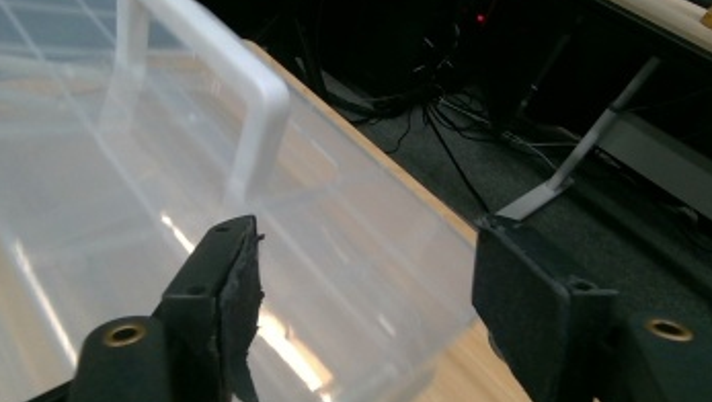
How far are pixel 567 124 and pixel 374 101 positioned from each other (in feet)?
2.748

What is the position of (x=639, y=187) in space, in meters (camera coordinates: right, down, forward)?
(1.120, -0.052, 1.828)

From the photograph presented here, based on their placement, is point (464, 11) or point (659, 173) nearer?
point (659, 173)

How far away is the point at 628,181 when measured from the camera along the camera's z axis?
6.110 ft

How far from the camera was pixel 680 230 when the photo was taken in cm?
172.8

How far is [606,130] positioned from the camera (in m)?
1.503

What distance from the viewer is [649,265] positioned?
1.555 meters

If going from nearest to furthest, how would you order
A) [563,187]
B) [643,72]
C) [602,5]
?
[602,5], [643,72], [563,187]

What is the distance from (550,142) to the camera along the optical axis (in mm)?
1895

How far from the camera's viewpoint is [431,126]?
183.1cm

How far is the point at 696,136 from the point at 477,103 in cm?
81.2

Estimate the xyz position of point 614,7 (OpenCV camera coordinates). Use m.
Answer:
(0.519, -0.391, 0.937)

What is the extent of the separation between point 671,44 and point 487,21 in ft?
3.707

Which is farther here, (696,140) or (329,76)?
(329,76)

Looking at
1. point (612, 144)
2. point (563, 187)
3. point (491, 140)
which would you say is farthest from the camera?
point (491, 140)

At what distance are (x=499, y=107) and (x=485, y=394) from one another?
1.610m

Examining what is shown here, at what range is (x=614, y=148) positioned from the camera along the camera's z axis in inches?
59.57

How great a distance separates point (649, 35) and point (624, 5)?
0.348ft

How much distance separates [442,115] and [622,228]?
0.798 metres

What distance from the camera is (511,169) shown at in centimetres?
175.7

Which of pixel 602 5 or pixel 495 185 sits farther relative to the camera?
pixel 495 185

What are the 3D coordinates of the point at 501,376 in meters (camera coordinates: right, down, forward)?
(0.125, 0.151, 0.386)

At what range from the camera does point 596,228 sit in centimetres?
162.7
